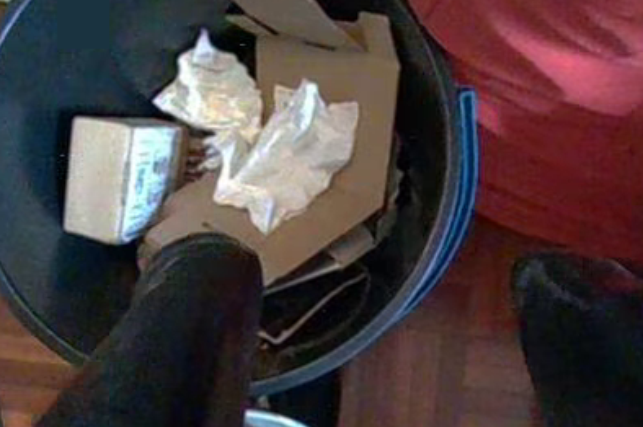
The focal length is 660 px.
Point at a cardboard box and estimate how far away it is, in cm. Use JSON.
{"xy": [126, 158], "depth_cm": 41.7}
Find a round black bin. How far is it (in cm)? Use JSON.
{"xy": [88, 39], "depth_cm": 41.1}
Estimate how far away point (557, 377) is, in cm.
8.6
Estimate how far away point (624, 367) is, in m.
0.071
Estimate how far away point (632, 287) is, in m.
0.079
